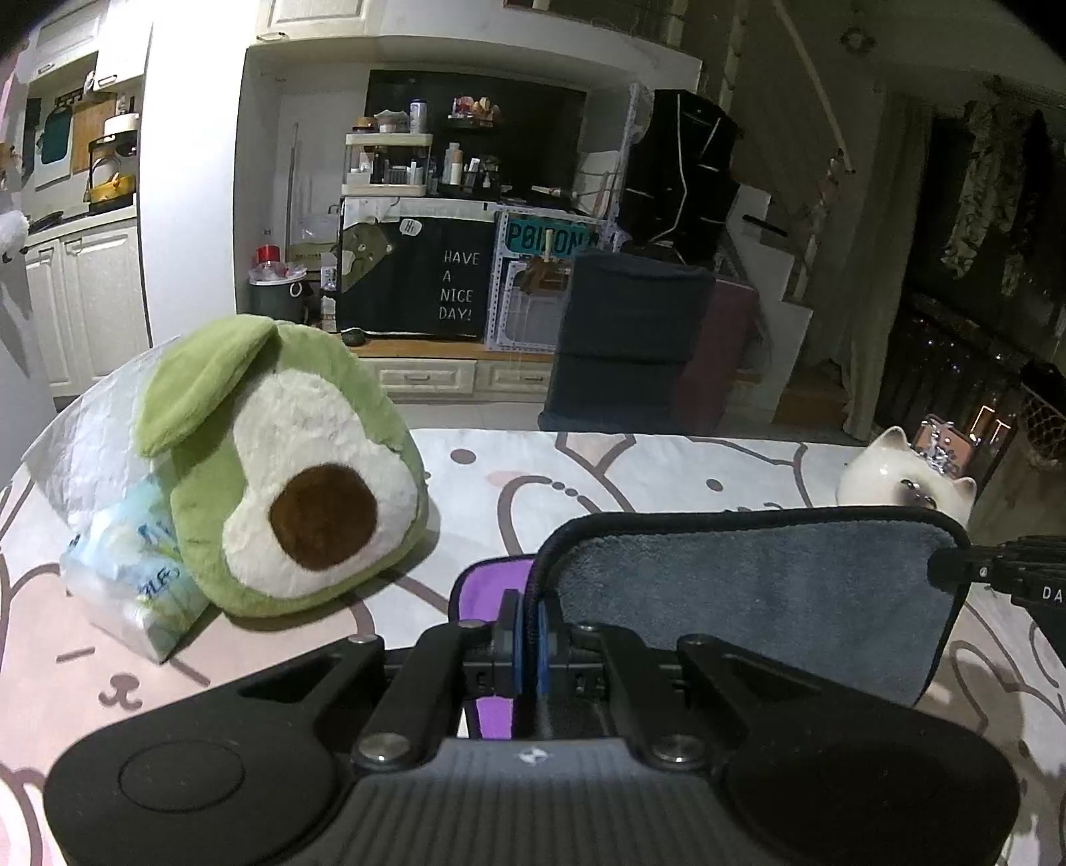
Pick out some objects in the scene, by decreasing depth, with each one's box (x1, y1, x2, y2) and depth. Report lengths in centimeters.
- beige curtain: [834, 94, 933, 440], 223.2 cm
- white cabinet: [476, 360, 552, 396], 205.0 cm
- white cabinet: [362, 358, 476, 397], 200.1 cm
- black letter board: [336, 217, 494, 340], 179.8 cm
- dark gray chair: [538, 251, 758, 435], 116.0 cm
- white cat figurine: [836, 426, 977, 528], 43.4 cm
- purple cloth: [457, 556, 534, 739], 34.1 cm
- green avocado plush: [134, 315, 428, 617], 26.5 cm
- tissue pack: [60, 476, 208, 663], 21.2 cm

